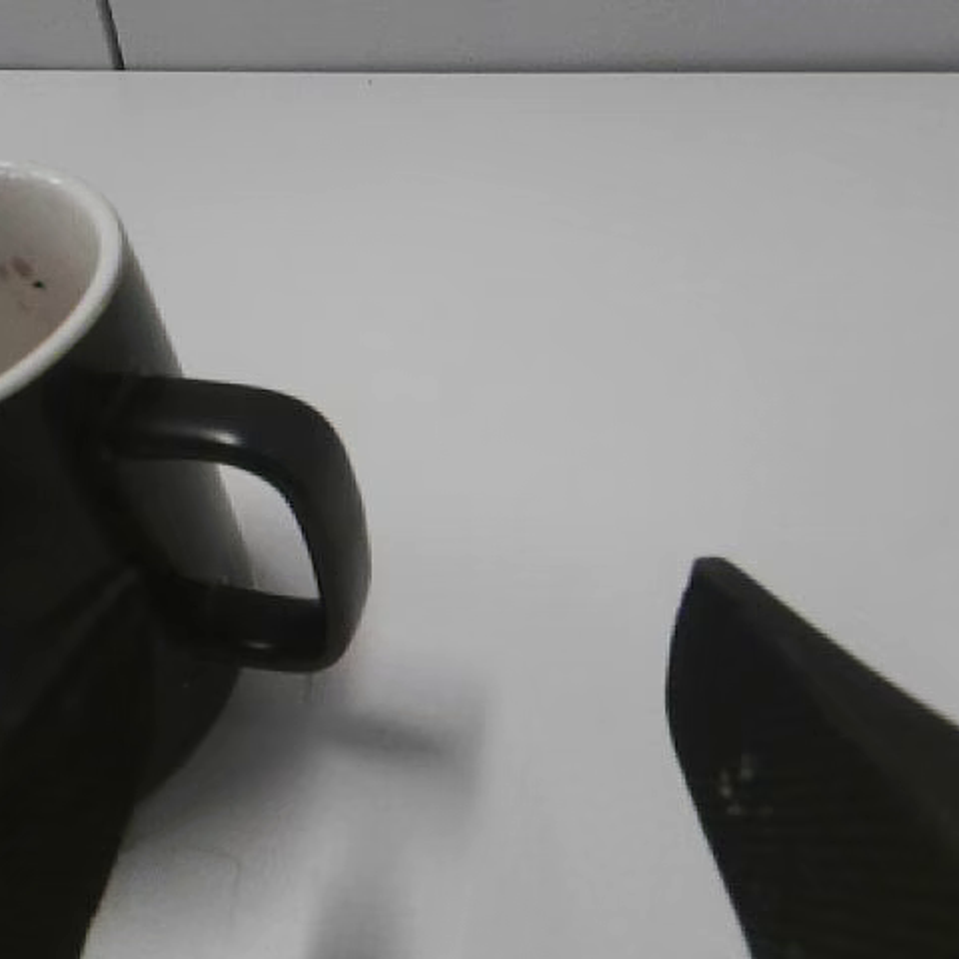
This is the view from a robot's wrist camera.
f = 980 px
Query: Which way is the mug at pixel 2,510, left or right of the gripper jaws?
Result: left
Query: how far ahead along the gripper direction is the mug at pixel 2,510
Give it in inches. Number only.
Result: 0.4
